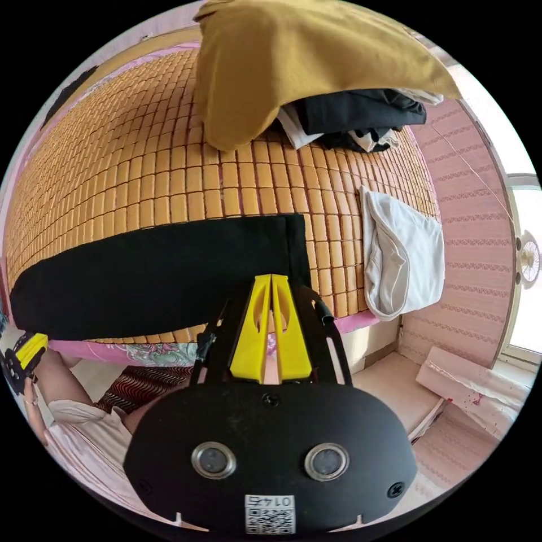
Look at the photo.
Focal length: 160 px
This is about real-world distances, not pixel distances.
Between pixel [239, 412] and pixel [379, 152], the distance is 483 millimeters.
For pixel [195, 158] versus pixel [239, 412], closer to the camera is pixel [239, 412].
Seen from the camera, of pixel [213, 238] and pixel [368, 368] the further one is pixel [368, 368].
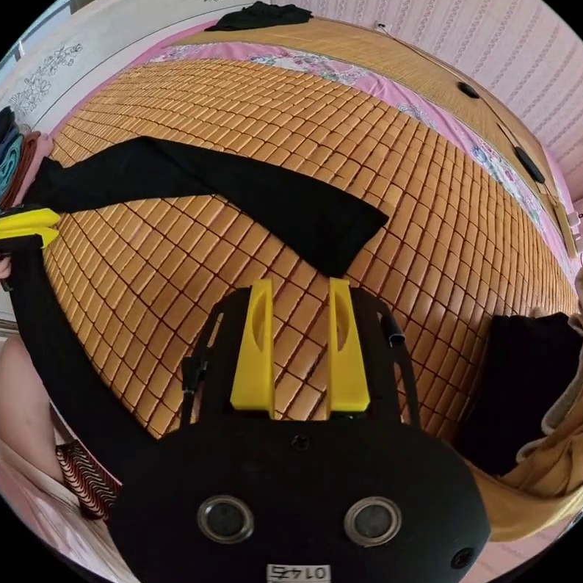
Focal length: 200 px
Between pixel [200, 305] and pixel [280, 366], the distance is 113 millimeters.
Seen from the camera, of pixel [155, 209] and pixel [280, 366] the further one is pixel [155, 209].
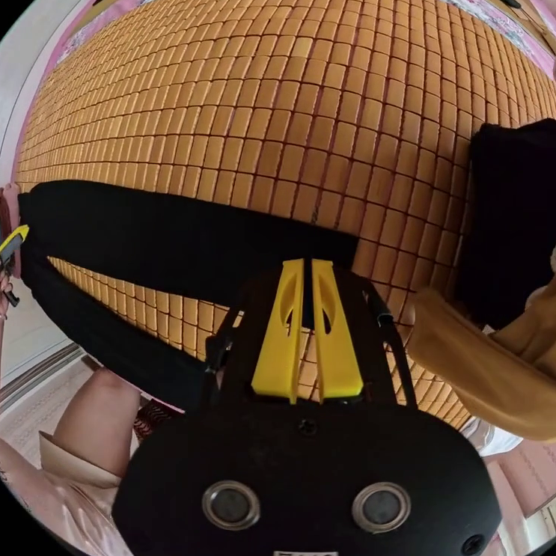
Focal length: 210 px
Between pixel [180, 175] and pixel [394, 126], the distance is 266 millimeters.
Seen from the camera, of pixel [132, 167] and pixel [215, 82] the further one is pixel [132, 167].
